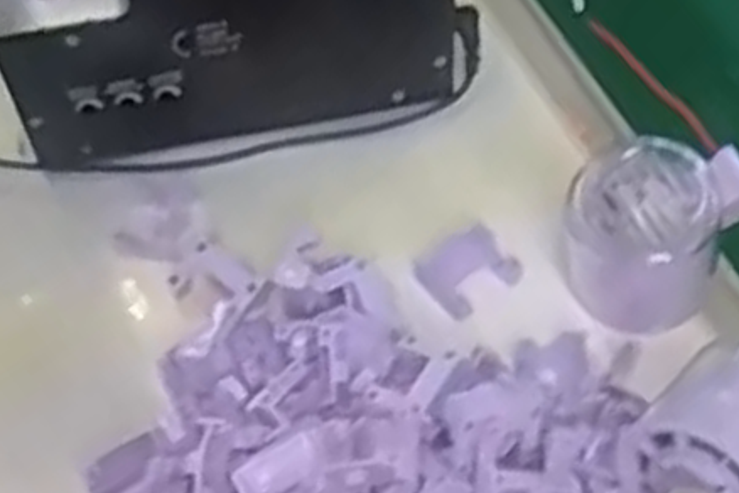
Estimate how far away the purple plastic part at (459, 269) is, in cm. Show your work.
Endpoints: (429, 295), (501, 246)
Real size ≈ 3.5 cm
Apparent size = √((501 - 429)² + (295 - 246)²) = 87 px
Focal length ≈ 1210 px
Distance from the camera = focal length × real size / apparent size = 1210 × 3.5 / 87 = 48.7 cm
